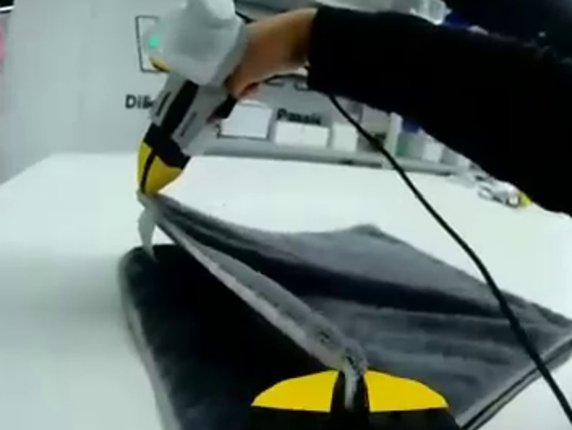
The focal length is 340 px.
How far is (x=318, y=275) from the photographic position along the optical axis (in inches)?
12.55

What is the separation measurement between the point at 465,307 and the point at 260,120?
2384 millimetres

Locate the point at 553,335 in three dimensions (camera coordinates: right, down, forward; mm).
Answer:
(234, 110, 226)

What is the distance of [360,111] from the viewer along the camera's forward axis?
3.155 m

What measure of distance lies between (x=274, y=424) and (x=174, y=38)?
24.2cm

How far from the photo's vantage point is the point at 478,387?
0.184 metres

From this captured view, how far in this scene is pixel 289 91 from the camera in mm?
2873

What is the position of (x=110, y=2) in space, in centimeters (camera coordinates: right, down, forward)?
(-144.6, -161.8, 206.4)

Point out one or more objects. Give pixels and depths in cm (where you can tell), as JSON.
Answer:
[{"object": "dark grey towel", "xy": [355, 296], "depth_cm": 29.7}, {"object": "black cable", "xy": [491, 283]}]

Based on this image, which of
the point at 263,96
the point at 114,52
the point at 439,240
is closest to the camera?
the point at 439,240

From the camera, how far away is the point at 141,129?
8.193ft

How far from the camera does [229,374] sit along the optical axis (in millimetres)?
194

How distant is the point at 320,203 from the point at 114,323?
0.500m

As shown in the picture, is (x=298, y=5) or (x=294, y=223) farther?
(x=298, y=5)

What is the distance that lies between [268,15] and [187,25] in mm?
2736

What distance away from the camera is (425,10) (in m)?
2.461

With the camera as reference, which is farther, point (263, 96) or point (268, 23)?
point (263, 96)

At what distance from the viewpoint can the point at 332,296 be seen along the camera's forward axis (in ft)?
0.979
